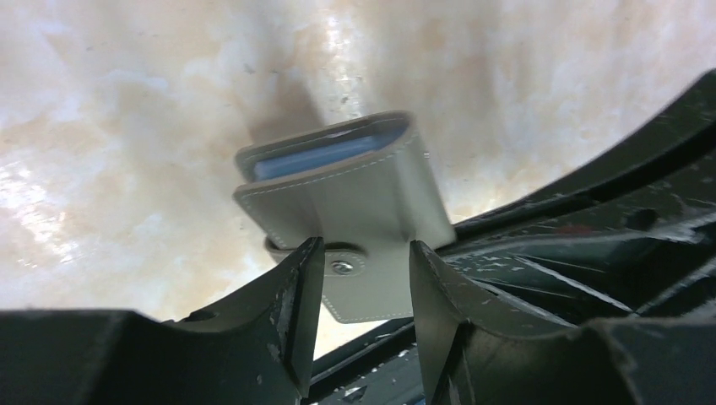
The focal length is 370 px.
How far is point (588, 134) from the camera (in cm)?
26.3
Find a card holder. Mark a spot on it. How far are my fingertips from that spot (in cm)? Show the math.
Where the fingertips would meet: at (364, 250), depth ≈ 14.9 cm
Card holder: at (341, 186), depth ≈ 13.0 cm
Ahead = object depth - fingertip depth = 13.0 - 14.9 = -1.9 cm
Right of the fingertips ≈ -0.8 cm
Down from the fingertips ≈ -2.5 cm
Straight-line distance = √(ahead² + right² + down²) = √((-1.9)² + (-0.8)² + (-2.5)²) = 3.2 cm
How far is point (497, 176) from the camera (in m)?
0.242
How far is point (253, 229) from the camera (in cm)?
18.5
